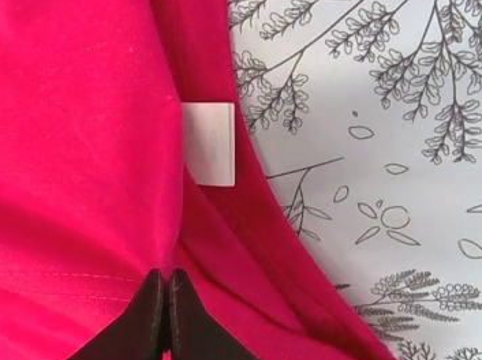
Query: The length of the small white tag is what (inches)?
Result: 1.0 inches.
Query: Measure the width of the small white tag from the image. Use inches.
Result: 0.6 inches.
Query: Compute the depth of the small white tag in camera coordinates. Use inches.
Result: 6.6 inches.
